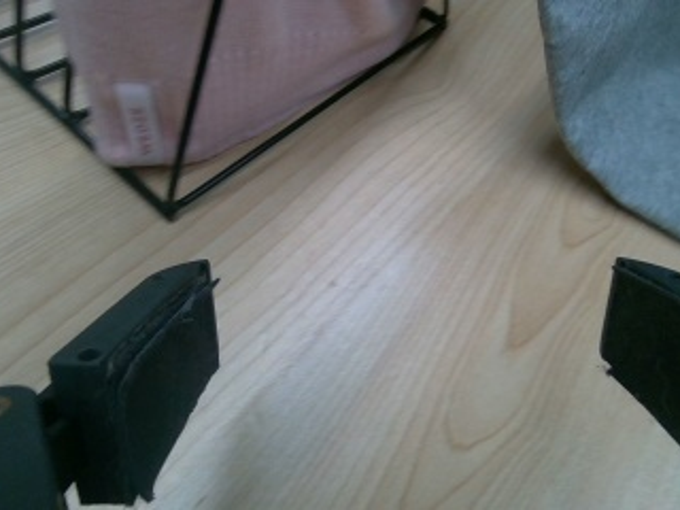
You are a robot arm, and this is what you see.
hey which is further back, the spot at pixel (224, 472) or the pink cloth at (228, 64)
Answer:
pink cloth at (228, 64)
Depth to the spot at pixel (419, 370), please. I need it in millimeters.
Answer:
159
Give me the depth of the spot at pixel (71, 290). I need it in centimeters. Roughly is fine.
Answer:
16
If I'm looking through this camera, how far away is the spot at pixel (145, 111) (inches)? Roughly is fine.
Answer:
6
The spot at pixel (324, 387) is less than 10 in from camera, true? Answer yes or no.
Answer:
Yes.
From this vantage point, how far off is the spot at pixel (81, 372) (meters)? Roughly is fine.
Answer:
0.06
